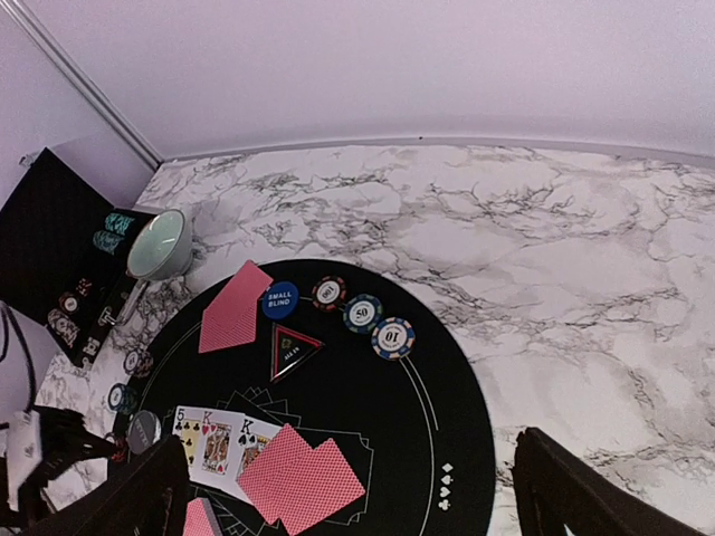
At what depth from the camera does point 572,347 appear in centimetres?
29.6

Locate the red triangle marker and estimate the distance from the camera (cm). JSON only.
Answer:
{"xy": [293, 350], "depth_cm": 39.8}

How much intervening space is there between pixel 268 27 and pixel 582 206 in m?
0.44

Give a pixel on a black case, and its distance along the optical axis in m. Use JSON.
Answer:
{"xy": [50, 239], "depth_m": 0.613}

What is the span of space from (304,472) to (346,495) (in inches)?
1.90

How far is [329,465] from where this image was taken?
1.060 ft

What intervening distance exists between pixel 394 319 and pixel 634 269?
245mm

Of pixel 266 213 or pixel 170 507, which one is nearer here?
pixel 170 507

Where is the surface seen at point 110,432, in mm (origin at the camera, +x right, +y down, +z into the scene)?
(-322, 226, 419)

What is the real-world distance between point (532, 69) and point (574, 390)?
0.34 metres

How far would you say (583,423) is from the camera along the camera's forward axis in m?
0.26

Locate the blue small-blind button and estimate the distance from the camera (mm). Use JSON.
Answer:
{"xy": [280, 299], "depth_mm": 443}

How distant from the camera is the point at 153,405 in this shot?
0.44 meters

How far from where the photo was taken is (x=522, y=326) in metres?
0.33

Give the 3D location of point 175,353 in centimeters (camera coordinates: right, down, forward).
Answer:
(-22.9, 11.7, 46.9)

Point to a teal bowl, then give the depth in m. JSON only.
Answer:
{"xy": [158, 245], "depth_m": 0.556}

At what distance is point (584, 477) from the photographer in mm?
64

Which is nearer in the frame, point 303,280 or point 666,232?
point 666,232

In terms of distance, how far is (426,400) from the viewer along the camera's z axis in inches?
12.76

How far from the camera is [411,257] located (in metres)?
0.41

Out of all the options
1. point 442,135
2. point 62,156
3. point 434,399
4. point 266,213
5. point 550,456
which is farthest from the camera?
point 62,156
